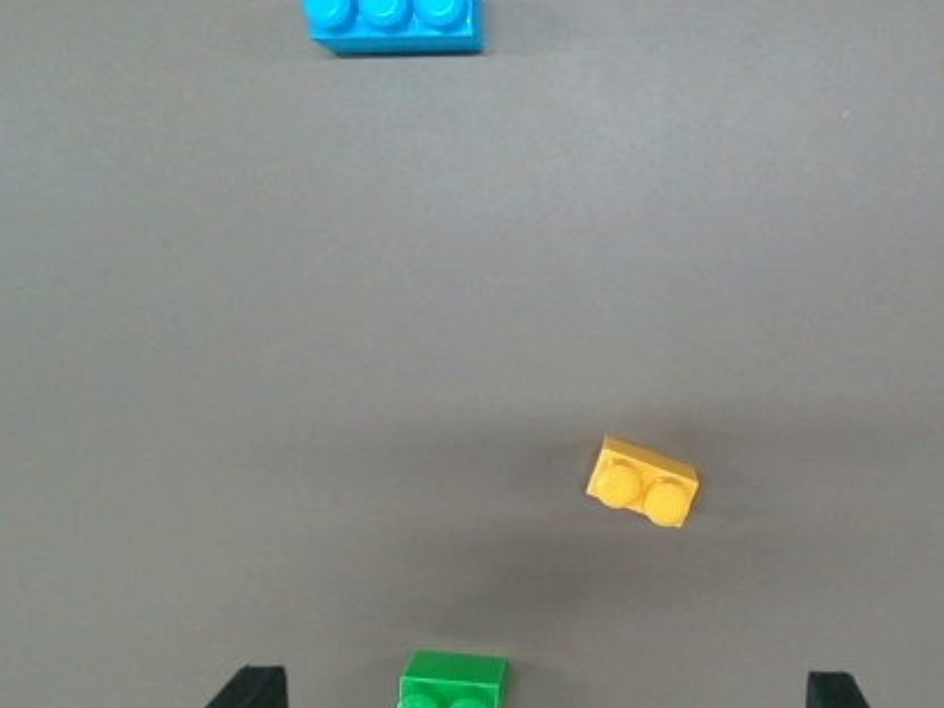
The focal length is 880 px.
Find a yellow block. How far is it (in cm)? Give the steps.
Location: (647, 484)
Opposite edges: (596, 466), (690, 500)
Apparent size = √((690 - 596)² + (500 - 466)²) = 100 px
Actual size ≈ 5.9 cm
Distance from the camera = focal length × actual size / apparent size = 880 × 5.9 / 100 = 51.9 cm
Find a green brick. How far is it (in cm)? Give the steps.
Location: (450, 688)
Opposite edges: (400, 689), (499, 699)
Apparent size = √((499 - 400)² + (699 - 689)²) = 100 px
Actual size ≈ 6.2 cm
Distance from the camera = focal length × actual size / apparent size = 880 × 6.2 / 100 = 54.6 cm
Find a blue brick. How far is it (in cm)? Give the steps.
Location: (375, 14)
Opposite edges: (307, 17), (480, 14)
Apparent size = √((480 - 307)² + (17 - 14)²) = 173 px
Actual size ≈ 9.5 cm
Distance from the camera = focal length × actual size / apparent size = 880 × 9.5 / 173 = 48.3 cm
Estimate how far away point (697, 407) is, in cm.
56.2
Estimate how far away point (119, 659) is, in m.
0.586
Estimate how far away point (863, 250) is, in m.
0.549
